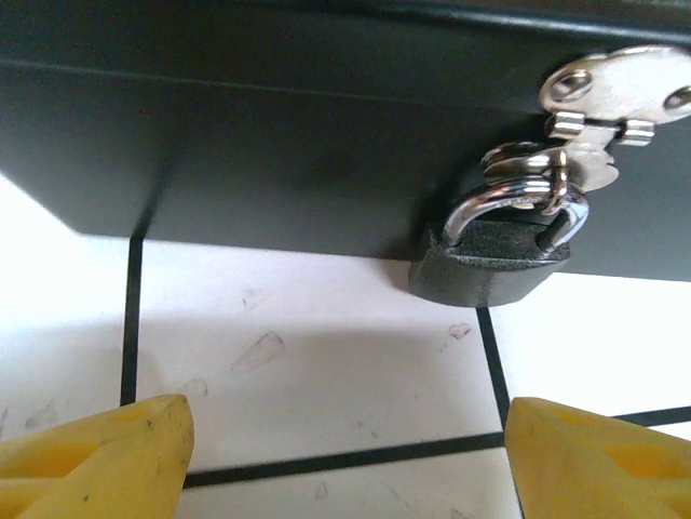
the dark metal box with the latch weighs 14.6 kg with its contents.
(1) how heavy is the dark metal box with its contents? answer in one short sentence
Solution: it weighs 14.6 kg with its contents.
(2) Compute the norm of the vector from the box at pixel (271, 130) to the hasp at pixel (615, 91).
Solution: I get 51 mm.
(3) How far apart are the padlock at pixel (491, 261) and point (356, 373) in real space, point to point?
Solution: Approximately 48 mm.
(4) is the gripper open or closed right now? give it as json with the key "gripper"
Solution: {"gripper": "open"}
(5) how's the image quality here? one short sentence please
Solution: it's a bit soft and grainy, with the white floor blown out in places.
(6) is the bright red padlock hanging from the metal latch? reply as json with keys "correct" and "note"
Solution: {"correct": false, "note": "a padlock is hanging from the latch, but it's black or dark grey, not bright red"}
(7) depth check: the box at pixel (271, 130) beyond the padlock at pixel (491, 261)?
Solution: No.
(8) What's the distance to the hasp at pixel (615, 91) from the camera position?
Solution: Around 57 mm.
